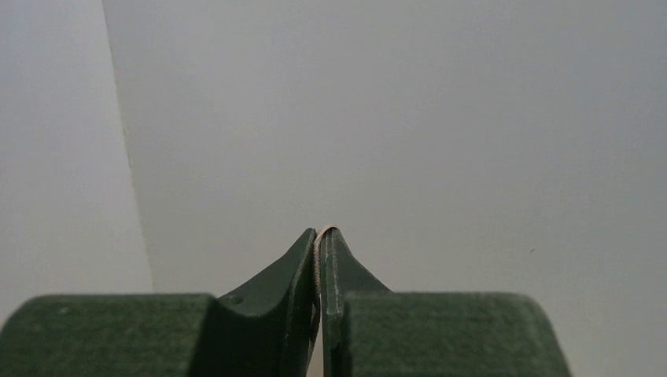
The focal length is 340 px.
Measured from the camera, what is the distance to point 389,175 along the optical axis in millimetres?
442

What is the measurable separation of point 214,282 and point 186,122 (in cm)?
25.1

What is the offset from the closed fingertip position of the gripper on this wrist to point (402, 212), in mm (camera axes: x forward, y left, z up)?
(300, -94, -7)

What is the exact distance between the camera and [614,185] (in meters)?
0.403

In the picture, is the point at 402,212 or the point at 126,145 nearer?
the point at 402,212

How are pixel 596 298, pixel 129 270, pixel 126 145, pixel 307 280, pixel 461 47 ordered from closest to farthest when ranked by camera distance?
pixel 307 280 → pixel 461 47 → pixel 596 298 → pixel 126 145 → pixel 129 270

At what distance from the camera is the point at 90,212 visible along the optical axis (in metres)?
0.467

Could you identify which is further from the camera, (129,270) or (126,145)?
(129,270)

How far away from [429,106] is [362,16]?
0.137 meters

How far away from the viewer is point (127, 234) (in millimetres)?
523

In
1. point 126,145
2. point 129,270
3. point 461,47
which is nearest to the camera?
point 461,47

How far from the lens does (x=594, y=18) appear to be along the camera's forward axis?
384 millimetres

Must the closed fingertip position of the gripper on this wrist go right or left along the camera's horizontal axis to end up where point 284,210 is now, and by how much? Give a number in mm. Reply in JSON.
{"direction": "left", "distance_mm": 66}

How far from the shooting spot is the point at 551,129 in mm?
403

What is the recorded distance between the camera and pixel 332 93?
0.436 metres

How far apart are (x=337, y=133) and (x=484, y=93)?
0.610 feet

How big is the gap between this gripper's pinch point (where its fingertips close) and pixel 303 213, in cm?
32.7

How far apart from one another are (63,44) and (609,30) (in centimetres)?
65.4

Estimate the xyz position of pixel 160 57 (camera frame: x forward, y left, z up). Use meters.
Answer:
(0.461, 0.240, 0.185)

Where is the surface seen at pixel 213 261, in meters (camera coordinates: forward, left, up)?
(0.529, 0.192, -0.108)

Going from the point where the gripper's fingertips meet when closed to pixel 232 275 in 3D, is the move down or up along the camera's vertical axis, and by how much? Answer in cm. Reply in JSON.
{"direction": "down", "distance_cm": 11.0}

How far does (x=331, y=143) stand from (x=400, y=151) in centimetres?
9.0

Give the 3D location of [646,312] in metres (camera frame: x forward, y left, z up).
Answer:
(0.426, -0.390, -0.152)

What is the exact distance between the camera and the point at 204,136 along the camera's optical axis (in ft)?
1.559

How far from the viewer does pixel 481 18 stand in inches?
15.73

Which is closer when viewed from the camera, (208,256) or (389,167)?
(389,167)

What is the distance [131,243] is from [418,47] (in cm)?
50.9
